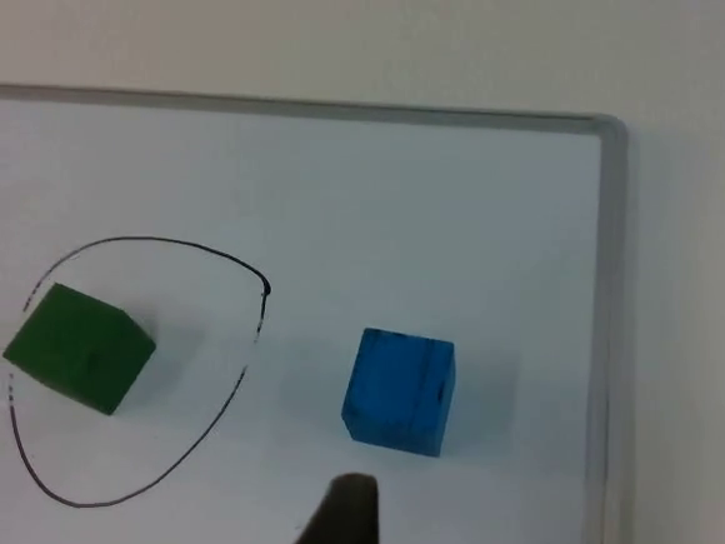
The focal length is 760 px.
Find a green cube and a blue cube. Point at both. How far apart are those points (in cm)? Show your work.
Green cube: at (79, 347), depth ≈ 40.7 cm
Blue cube: at (400, 392), depth ≈ 37.8 cm
Offset in the image plane ≈ 17.1 cm
Depth offset = 40.7 - 37.8 = 2.9 cm
Straight-line distance = √(offset in the image plane² + depth offset²) = √(17.1² + 2.9²) = 17.3 cm
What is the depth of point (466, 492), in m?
0.401
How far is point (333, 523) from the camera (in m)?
0.099
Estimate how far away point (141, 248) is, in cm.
49.3
